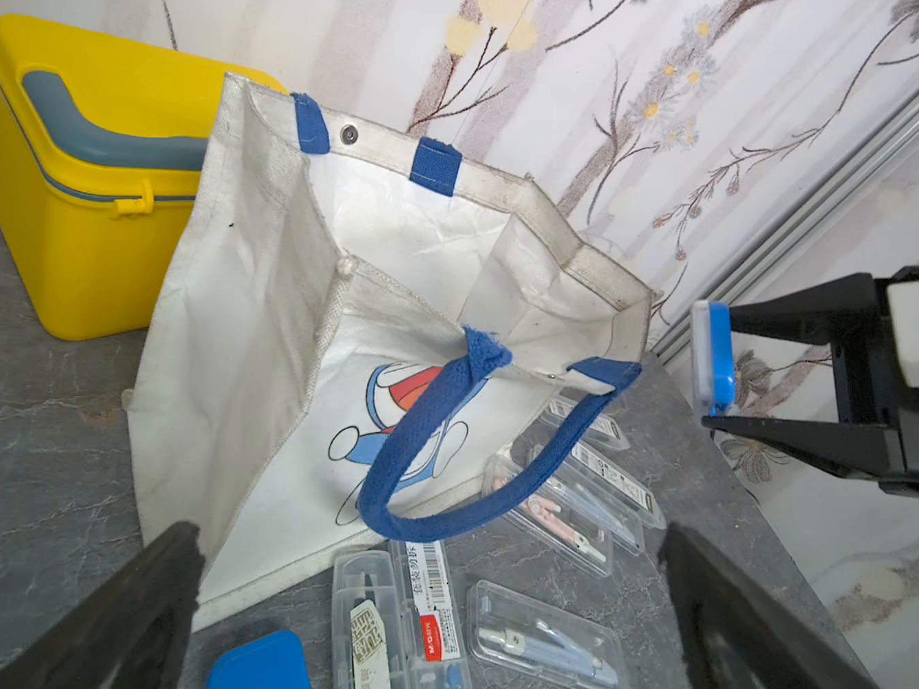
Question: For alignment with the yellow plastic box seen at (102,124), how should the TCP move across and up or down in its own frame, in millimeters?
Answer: You'd move 186 millimeters left and 46 millimeters up.

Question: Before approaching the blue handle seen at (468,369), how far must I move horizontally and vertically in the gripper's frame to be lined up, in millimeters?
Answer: The gripper should go 16 millimeters right and 30 millimeters down.

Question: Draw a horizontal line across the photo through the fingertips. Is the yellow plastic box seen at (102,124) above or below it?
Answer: The yellow plastic box seen at (102,124) appears above the fingertips in the photo.

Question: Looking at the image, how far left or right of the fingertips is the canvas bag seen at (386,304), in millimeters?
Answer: About 16 millimeters left, I think.

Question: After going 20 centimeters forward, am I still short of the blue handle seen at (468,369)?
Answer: no

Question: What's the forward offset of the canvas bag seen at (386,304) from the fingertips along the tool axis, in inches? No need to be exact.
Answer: Roughly 3 inches ahead of the tips.

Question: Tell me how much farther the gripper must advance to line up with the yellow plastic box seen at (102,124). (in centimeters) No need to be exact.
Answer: Close to 21 centimeters.

